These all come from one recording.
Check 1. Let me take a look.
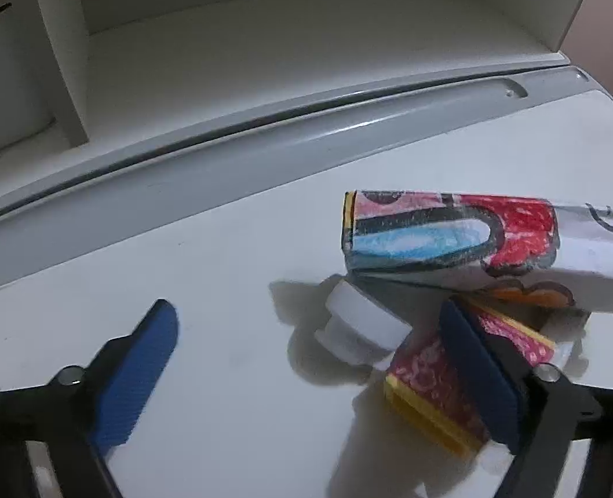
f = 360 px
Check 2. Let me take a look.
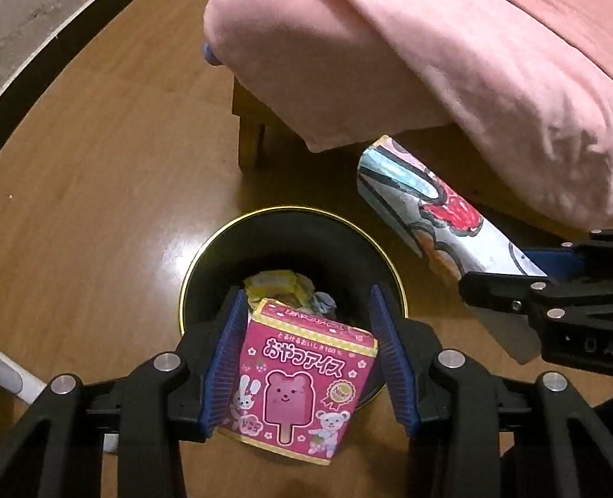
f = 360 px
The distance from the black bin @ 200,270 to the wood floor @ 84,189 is 41 cm.
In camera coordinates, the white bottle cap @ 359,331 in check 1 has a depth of 11 cm.
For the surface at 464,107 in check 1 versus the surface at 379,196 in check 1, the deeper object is the surface at 464,107 in check 1.
